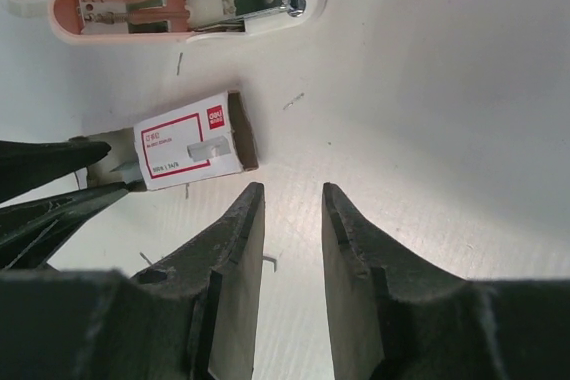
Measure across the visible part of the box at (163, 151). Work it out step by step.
True span: about 3.6 cm
Endpoints: (156, 116), (170, 185)
Span in pixels = sqrt((170 - 156)^2 + (185 - 116)^2) = 70 px
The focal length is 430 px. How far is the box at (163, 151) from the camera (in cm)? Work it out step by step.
Depth = focal length * true span / span in pixels = 430 * 3.6 / 70 = 22.1 cm
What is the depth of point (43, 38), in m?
0.283
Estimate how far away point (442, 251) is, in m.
0.171
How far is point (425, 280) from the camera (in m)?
0.070
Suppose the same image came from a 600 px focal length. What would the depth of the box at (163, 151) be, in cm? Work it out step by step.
Depth = focal length * true span / span in pixels = 600 * 3.6 / 70 = 30.9 cm
